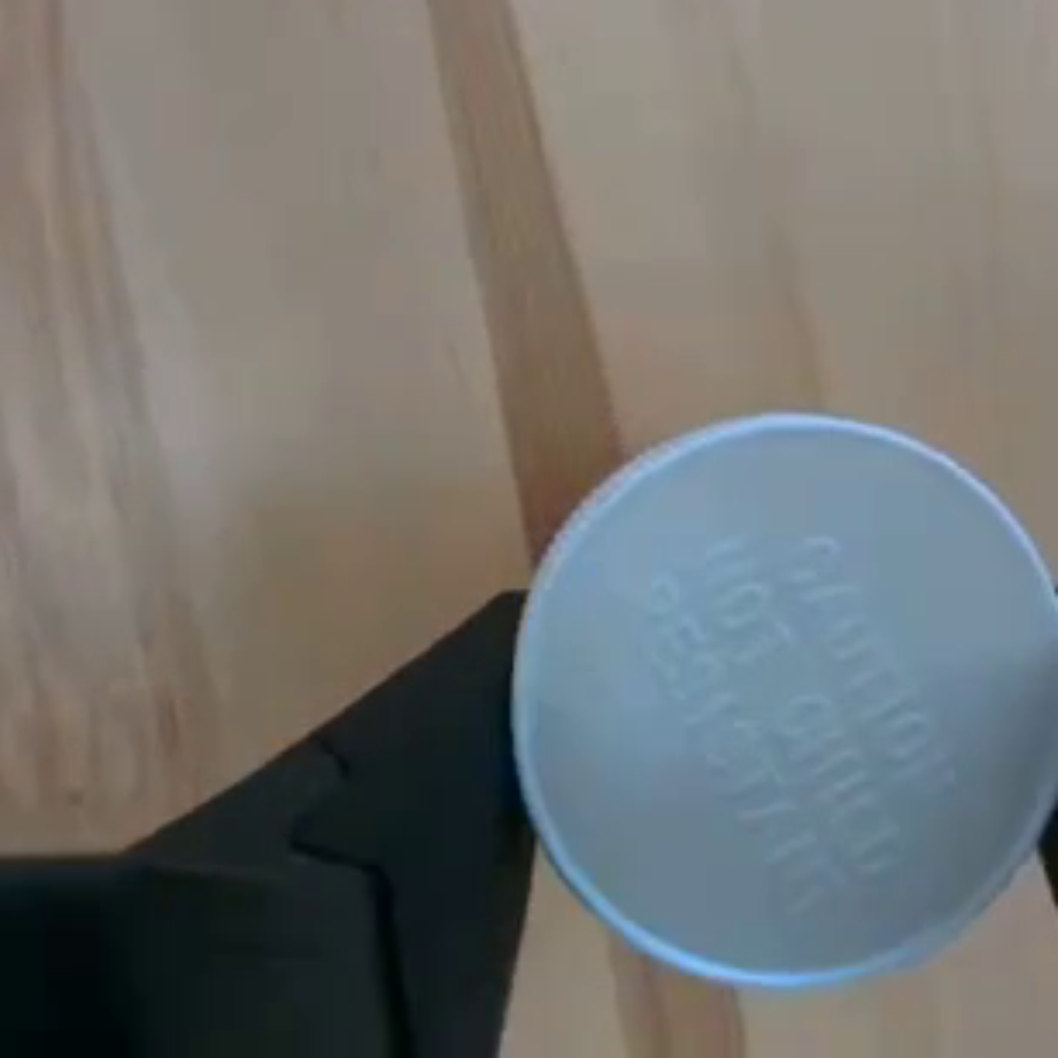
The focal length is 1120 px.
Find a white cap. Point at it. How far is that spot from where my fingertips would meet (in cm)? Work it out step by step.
Where the fingertips would meet: pixel (766, 643), depth ≈ 11.0 cm
White cap: pixel (794, 666), depth ≈ 8.6 cm
Ahead = object depth - fingertip depth = 8.6 - 11.0 = -2.4 cm
Right of the fingertips ≈ 0.0 cm
Down from the fingertips ≈ -0.2 cm
Straight-line distance = √(ahead² + right² + down²) = √((-2.4)² + 0.0² + (-0.2)²) = 2.4 cm
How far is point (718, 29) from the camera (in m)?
0.150
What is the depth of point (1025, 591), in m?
0.088
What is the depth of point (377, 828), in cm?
6.3
